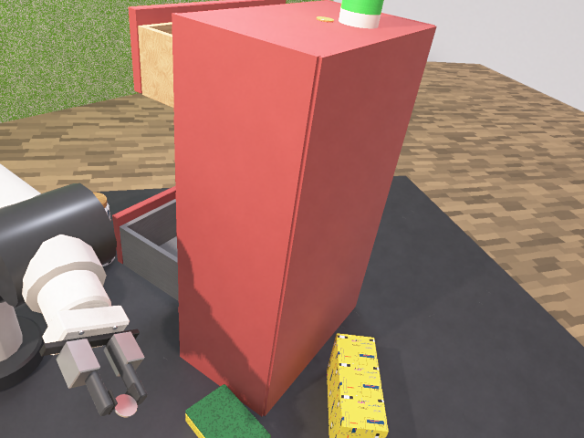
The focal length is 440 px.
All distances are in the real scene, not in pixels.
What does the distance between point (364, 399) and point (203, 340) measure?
0.26 meters

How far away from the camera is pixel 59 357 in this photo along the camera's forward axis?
389 mm

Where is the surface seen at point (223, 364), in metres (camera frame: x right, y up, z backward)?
(-0.107, -0.227, -0.685)

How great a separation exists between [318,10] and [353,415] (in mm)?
550

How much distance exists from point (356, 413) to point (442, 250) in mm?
621

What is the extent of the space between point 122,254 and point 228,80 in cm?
42.4

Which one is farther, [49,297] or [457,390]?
[457,390]

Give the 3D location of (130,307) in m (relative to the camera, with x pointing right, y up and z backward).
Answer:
(-0.307, -0.167, -0.833)

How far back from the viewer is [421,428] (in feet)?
2.30

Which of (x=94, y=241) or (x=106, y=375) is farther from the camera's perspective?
(x=106, y=375)

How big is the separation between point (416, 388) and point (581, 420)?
28.4cm

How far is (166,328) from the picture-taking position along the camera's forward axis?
0.80 meters

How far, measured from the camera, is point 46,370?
703mm

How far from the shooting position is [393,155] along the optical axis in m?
0.69

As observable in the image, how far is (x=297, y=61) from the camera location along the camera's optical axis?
0.39 m

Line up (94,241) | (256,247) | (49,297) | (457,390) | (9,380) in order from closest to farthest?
(49,297), (94,241), (256,247), (9,380), (457,390)

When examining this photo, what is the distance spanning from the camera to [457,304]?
956 millimetres

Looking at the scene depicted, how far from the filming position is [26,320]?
2.410 feet

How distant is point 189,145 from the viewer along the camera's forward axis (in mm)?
521

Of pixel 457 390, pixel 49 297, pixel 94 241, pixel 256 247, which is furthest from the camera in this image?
pixel 457 390

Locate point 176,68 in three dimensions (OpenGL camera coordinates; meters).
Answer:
(-0.126, 0.164, -0.481)

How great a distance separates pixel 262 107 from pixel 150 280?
41.8cm
